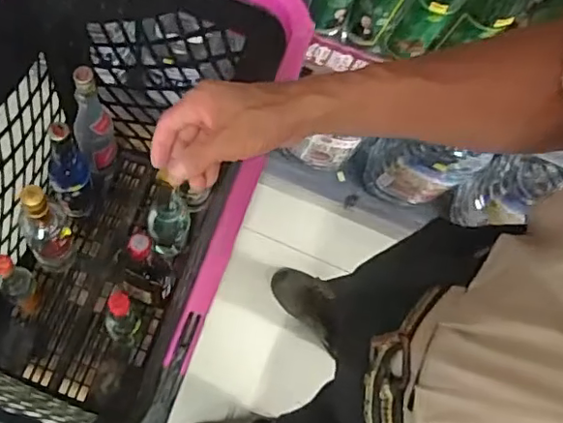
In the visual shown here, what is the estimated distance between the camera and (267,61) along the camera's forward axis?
2.497 ft

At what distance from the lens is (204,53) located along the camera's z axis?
0.771 metres

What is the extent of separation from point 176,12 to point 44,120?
0.281m

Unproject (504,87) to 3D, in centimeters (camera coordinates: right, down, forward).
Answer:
(14.3, -8.2, 43.4)

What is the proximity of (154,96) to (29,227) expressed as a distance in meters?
0.286

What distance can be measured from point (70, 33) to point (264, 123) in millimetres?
502

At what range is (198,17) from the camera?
72.9 cm

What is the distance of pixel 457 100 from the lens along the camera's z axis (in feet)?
1.440

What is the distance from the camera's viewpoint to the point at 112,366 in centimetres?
87.4

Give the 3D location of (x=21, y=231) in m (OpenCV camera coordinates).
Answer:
(-0.410, 0.030, 0.811)

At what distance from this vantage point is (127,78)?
84.8 centimetres

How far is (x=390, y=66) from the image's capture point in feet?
1.438

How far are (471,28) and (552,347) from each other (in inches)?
25.39

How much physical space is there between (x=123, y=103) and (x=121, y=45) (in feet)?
0.381

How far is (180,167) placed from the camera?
18.52 inches

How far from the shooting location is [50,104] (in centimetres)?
83.4

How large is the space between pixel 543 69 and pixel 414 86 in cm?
7.8

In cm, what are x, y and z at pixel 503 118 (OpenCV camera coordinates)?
(14.7, -6.3, 44.3)
